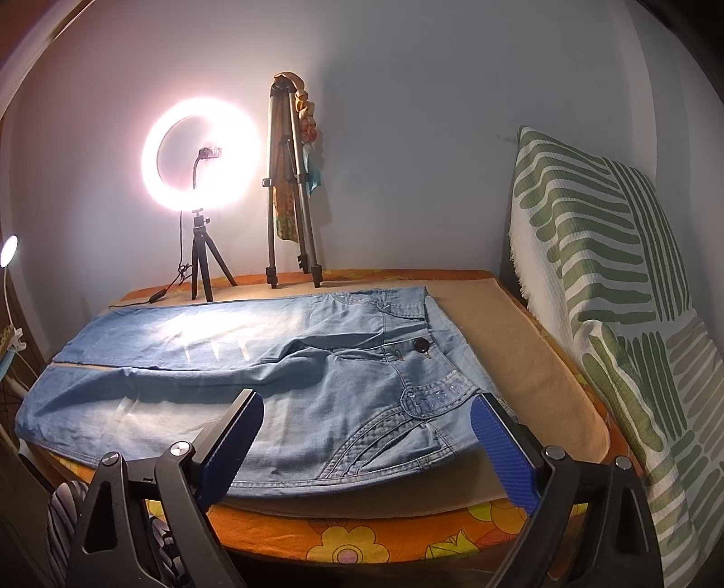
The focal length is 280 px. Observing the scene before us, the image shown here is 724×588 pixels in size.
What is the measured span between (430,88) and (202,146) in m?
0.561

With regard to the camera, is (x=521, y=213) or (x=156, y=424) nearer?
(x=156, y=424)

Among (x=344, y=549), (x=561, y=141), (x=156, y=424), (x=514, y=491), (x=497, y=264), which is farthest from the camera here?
(x=497, y=264)

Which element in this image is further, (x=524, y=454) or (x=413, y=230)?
(x=413, y=230)

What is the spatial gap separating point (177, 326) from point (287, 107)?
0.512 meters

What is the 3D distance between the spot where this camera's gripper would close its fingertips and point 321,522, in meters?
0.184

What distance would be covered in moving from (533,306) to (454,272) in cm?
24.1

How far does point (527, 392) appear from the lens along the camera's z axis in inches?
13.08

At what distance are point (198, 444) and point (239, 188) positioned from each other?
0.669 metres

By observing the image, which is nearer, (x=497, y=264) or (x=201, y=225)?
(x=201, y=225)

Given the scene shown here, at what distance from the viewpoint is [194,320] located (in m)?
0.518

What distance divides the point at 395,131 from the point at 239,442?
66.8 cm

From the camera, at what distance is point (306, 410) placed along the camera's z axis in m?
0.318

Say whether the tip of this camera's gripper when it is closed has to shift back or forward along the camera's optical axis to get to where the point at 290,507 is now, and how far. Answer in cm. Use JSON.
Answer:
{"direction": "forward", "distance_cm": 8.7}

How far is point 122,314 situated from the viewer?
1.821ft

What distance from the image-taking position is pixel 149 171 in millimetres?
518

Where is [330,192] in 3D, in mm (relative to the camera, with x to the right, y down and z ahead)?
(-76, -286, 626)

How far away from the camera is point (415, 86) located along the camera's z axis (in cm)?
48.4

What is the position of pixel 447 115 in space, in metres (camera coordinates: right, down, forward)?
(0.202, -0.466, 0.523)

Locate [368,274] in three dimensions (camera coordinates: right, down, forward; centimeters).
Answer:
(1.6, -9.4, 70.2)

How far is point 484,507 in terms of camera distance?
20.7 cm

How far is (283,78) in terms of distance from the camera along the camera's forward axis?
1.358ft

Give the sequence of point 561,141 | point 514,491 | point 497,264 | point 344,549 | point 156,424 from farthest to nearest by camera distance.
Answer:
point 497,264 → point 561,141 → point 156,424 → point 344,549 → point 514,491

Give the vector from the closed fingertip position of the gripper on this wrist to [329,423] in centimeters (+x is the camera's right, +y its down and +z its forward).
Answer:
(-3.8, 8.9, 16.8)

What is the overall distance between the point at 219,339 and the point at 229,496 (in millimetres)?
304

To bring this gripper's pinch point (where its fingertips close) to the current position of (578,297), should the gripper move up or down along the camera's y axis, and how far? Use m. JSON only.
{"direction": "up", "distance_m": 0.062}

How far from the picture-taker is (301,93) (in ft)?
1.412
